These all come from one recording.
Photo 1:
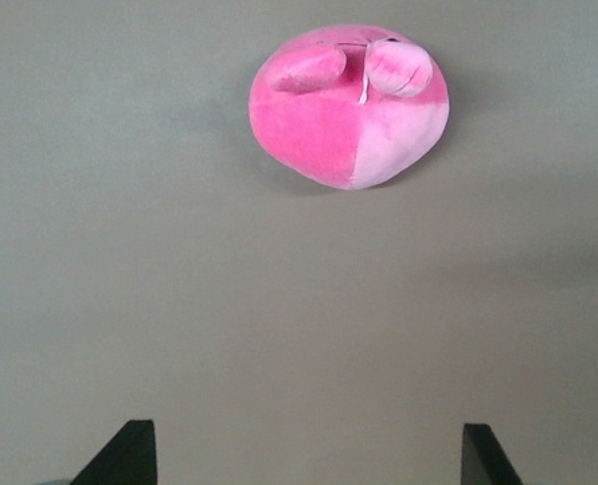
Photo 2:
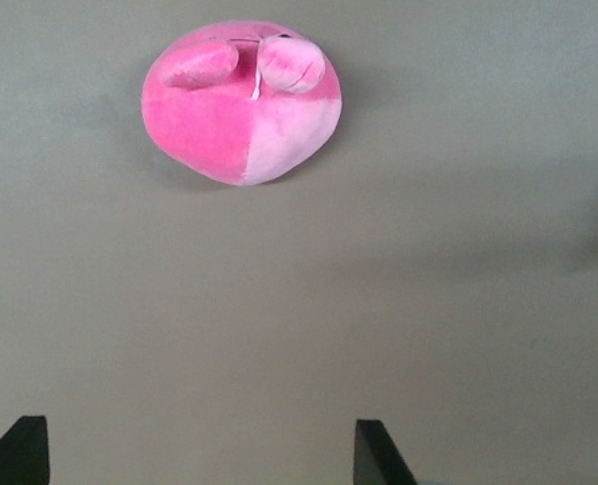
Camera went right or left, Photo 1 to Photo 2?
Right.
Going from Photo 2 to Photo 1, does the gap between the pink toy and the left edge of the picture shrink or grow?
Grow.
